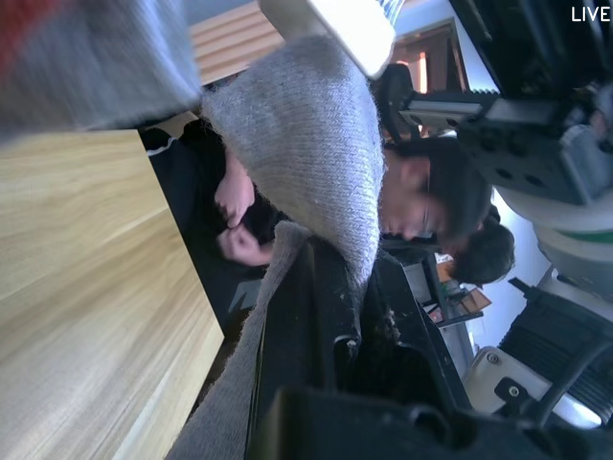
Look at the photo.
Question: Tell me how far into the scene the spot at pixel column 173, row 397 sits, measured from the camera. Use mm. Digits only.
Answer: 347

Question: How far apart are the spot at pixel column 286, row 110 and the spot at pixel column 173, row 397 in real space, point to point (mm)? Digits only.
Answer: 346

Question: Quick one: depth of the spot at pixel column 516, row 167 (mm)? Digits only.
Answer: 118

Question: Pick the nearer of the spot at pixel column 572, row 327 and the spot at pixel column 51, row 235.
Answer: spot at pixel column 572, row 327

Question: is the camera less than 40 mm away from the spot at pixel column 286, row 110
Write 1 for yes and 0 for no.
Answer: 0

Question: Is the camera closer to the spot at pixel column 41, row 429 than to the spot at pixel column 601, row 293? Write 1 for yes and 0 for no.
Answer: 0

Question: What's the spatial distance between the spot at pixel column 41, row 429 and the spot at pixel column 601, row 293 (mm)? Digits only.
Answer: 327

